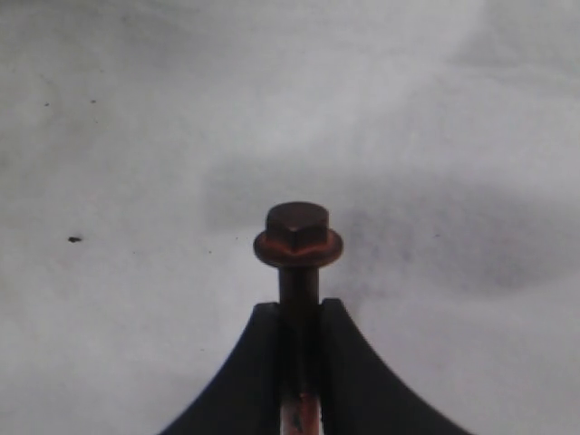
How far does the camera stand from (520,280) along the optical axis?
0.481 ft

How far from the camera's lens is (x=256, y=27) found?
0.132m

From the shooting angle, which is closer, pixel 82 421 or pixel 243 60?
pixel 243 60

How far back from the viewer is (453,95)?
0.134 m

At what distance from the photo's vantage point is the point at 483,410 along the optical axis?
0.159 metres

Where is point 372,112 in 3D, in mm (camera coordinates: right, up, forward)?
(24, 27, 136)

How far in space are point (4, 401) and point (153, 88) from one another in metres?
0.134

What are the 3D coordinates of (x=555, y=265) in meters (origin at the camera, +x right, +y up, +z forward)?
(0.084, -0.021, 0.145)

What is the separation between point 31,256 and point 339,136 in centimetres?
11.3

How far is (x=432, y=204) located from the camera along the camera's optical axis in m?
0.142

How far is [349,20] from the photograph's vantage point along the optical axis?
13.0 centimetres

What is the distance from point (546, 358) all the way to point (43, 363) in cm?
17.8

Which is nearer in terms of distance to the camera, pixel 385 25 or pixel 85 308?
pixel 385 25

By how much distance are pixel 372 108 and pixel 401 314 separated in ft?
0.230

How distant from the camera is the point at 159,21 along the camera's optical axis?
0.133 metres

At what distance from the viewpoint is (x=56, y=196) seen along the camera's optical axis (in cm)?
14.9

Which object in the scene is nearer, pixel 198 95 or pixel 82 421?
pixel 198 95
